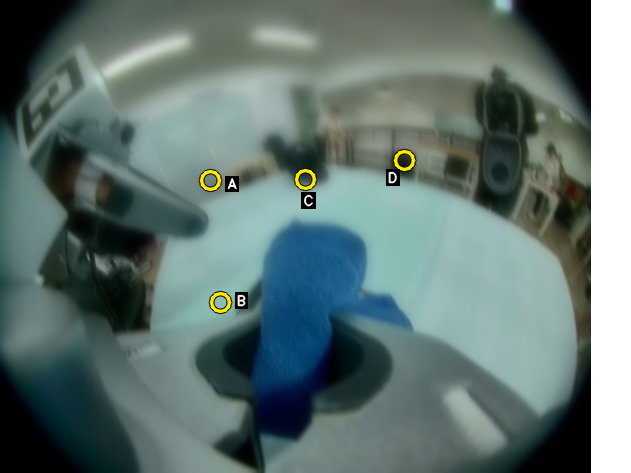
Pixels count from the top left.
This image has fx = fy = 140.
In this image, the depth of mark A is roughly eight feet.
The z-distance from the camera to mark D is six feet.
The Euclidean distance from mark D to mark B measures ten feet.
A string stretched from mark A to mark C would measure nine feet.
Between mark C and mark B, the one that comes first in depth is mark B.
